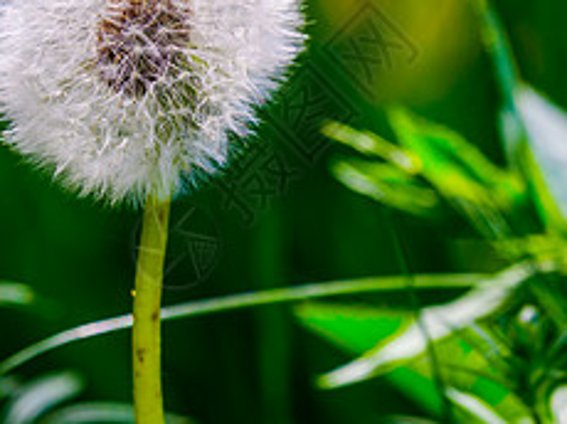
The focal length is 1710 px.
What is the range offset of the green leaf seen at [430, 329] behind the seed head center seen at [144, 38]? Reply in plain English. 4.8 centimeters, approximately.
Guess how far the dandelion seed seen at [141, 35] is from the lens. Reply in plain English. About 21.4 centimeters.
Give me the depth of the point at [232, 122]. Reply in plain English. About 21.2 centimeters from the camera.
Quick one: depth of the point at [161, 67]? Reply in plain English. Roughly 21.5 centimeters.
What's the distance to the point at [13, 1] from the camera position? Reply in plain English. Somewhere near 22.2 centimeters.
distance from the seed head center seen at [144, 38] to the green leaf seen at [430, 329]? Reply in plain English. I get 7.5 centimeters.
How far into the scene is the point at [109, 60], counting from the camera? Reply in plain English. The point at [109, 60] sits about 21.7 centimeters away.
